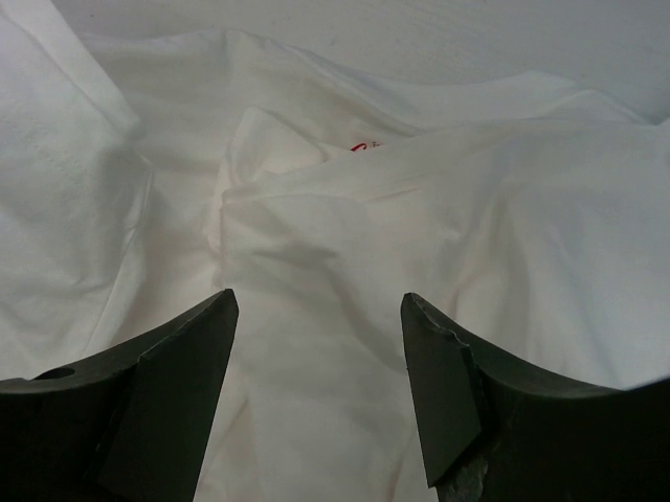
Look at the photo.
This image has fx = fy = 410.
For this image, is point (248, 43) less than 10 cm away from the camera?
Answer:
No.
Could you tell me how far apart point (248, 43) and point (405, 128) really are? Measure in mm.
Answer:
123 mm.
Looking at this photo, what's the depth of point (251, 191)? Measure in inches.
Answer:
8.8 in.
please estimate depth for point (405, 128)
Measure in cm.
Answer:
23.8 cm.
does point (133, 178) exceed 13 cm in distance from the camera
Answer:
Yes.
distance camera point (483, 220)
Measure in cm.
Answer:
21.3 cm.
